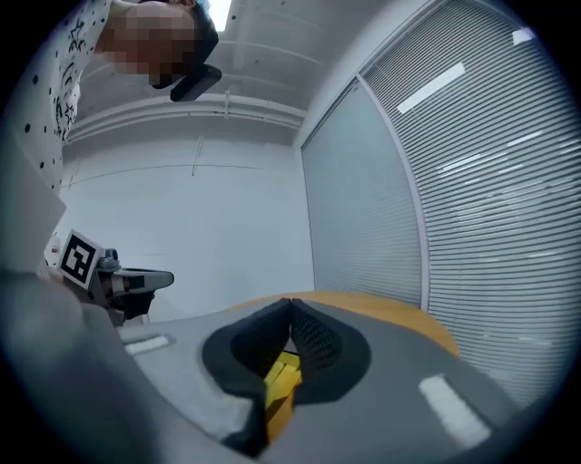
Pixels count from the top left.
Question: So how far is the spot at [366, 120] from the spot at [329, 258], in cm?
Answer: About 115.5 centimetres.

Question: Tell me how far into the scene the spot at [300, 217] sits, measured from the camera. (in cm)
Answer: About 158.8 centimetres.

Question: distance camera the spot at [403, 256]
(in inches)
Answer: About 24.6 inches.

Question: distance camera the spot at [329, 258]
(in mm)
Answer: About 1228 millimetres.

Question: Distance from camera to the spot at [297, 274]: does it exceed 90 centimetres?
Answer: Yes.

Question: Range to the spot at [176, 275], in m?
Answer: About 1.039 metres.

